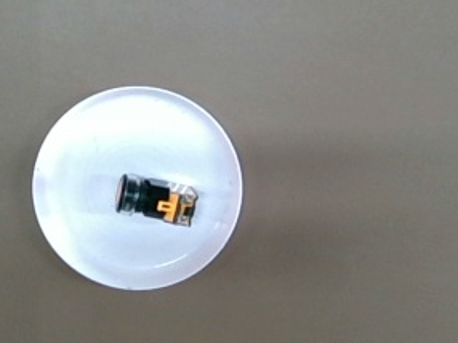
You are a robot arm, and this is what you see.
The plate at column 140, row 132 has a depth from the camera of 55.8 centimetres.
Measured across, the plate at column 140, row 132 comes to 18.6 centimetres.
